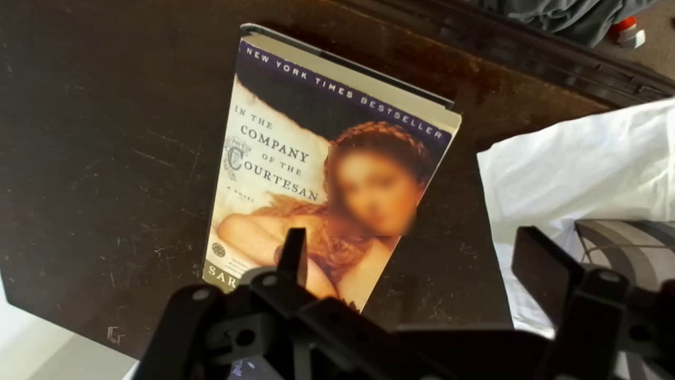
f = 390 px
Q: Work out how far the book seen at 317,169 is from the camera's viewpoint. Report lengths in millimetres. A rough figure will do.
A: 248 mm.
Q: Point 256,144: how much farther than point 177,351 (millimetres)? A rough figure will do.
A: 169 mm.
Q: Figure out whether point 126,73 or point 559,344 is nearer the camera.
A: Point 559,344.
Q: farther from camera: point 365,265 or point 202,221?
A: Point 202,221.
